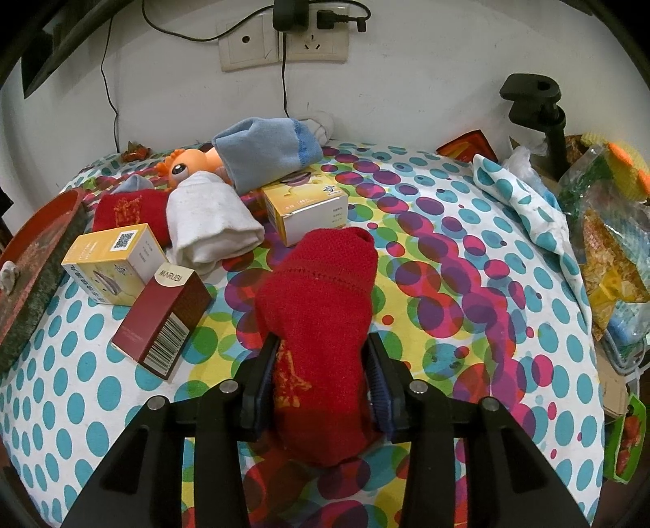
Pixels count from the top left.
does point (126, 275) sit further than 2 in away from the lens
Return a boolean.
true

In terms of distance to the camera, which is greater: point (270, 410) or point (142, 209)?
point (142, 209)

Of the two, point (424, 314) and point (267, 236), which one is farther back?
point (267, 236)

